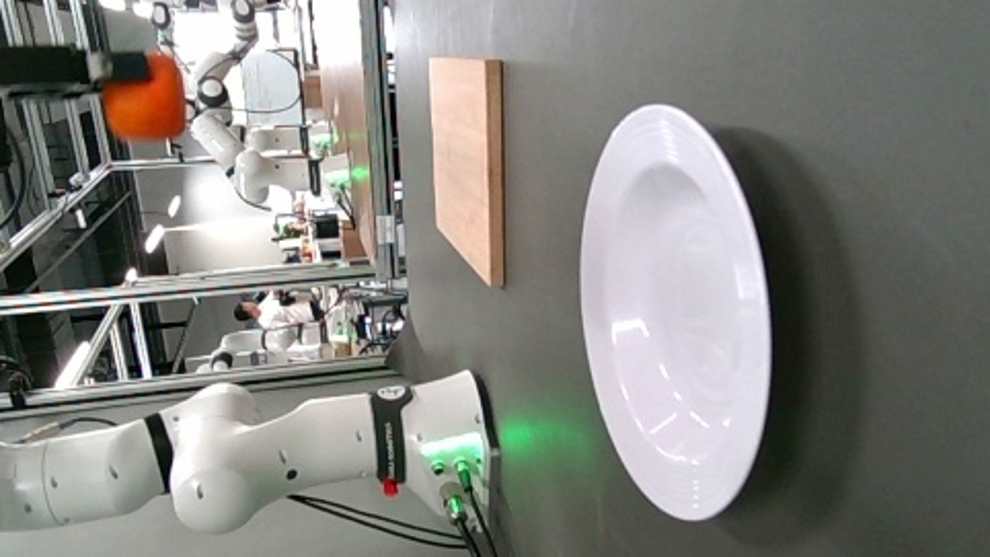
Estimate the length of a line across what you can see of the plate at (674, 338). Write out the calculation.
Real size ~ 21.1 cm
Edges: (654, 105), (696, 520)
Size in the image = sqrt((696 - 654)**2 + (520 - 105)**2) = 417 px
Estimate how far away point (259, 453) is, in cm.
94.5
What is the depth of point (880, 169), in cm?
29.9
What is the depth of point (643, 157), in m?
0.428
